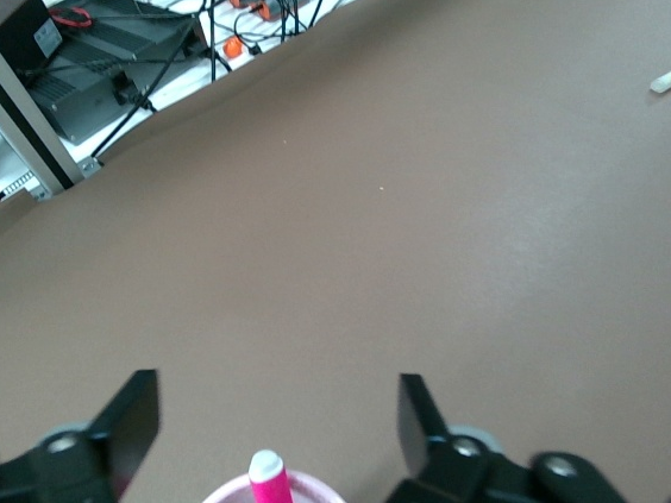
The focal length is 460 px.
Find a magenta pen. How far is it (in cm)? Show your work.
Position in the image: (268, 479)
Endpoints: (250, 481), (286, 474)
Apparent size = √((286 − 250)² + (481 − 474)²) = 37 px
Actual size ≈ 1.7 cm
Depth = focal length × actual size / apparent size = 460 × 1.7 / 37 = 21.1 cm
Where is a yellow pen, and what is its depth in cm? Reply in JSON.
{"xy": [670, 77], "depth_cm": 48.7}
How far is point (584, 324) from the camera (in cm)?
33.9
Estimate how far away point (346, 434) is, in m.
0.315
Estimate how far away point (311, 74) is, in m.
0.611
